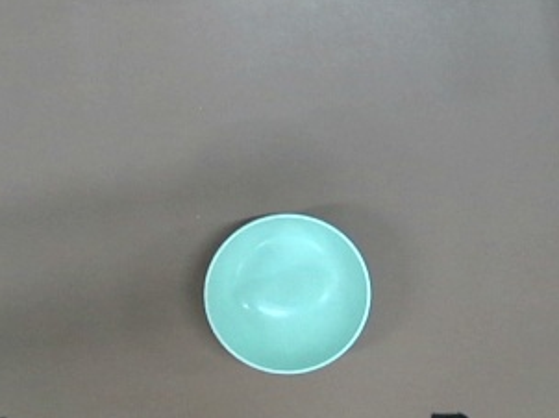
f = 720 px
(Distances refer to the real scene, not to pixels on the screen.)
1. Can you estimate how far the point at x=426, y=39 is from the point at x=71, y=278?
Somewhere around 36.8 centimeters.
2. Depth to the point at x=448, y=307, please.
About 64.0 centimeters.
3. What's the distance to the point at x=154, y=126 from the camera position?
About 60.3 centimeters.
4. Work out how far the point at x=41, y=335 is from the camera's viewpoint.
Estimated at 63.9 centimeters.
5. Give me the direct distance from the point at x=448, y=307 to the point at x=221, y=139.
They're about 24.9 centimeters apart.
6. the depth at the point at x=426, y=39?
Estimated at 59.2 centimeters.
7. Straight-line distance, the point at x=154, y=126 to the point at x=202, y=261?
Looks like 12.4 centimeters.
